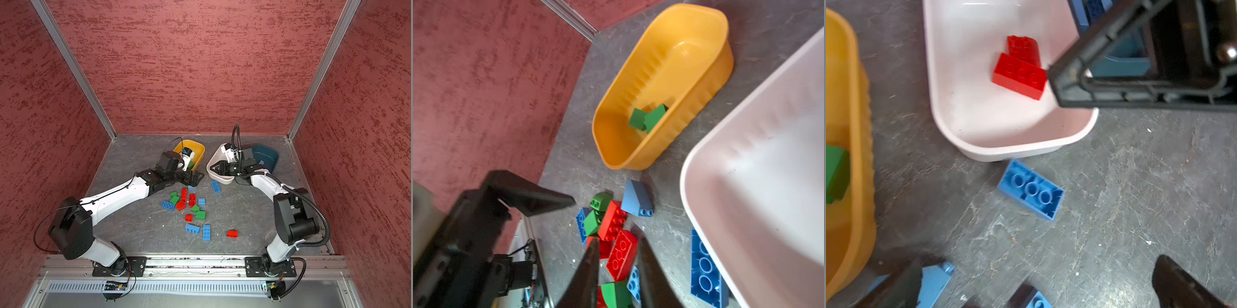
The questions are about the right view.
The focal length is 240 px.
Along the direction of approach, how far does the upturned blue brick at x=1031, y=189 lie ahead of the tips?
around 131 mm
